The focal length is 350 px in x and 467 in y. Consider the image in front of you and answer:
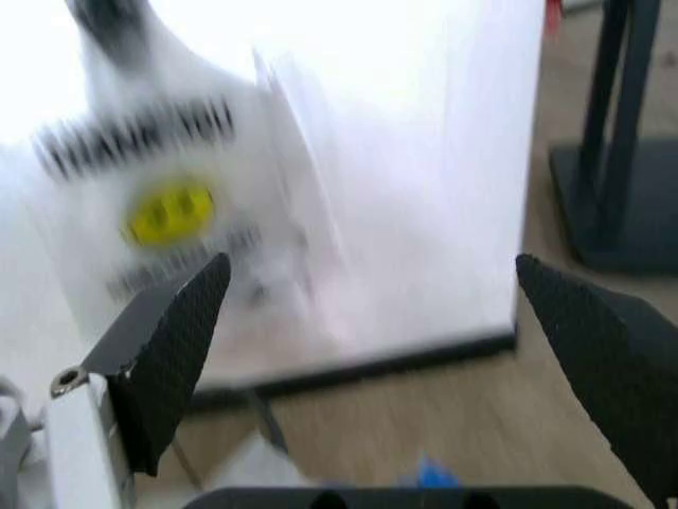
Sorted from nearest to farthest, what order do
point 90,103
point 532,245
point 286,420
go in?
point 90,103
point 286,420
point 532,245

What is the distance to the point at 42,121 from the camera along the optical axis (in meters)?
0.40

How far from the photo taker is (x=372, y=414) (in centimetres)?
63.3

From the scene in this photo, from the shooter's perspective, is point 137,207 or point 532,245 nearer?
point 137,207

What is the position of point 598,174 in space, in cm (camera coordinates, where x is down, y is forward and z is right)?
(-16.2, 89.1, 68.9)

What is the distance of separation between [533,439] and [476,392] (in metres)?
0.10

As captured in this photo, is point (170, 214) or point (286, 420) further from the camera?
point (286, 420)

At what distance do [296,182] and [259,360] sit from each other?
29.8cm

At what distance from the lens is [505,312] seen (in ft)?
2.07

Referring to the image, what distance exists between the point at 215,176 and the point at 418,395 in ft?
1.50

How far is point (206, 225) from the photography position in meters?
0.48

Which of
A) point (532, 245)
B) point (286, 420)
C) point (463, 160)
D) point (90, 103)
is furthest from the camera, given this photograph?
point (532, 245)

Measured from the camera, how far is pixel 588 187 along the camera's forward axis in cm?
88.0

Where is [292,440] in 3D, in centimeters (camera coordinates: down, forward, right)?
(25.1, 62.8, -7.7)

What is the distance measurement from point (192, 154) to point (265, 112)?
0.346 feet

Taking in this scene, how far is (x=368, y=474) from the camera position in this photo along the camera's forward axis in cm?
56.5

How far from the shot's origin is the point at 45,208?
429 mm

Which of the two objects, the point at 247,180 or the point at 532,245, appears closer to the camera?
the point at 247,180

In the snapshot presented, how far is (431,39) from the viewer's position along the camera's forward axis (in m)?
0.44

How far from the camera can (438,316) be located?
0.63 meters

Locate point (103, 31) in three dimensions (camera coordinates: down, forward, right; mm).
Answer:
(-191, 384, -261)

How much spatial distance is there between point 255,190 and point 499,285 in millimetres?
434

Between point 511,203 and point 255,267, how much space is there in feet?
1.32
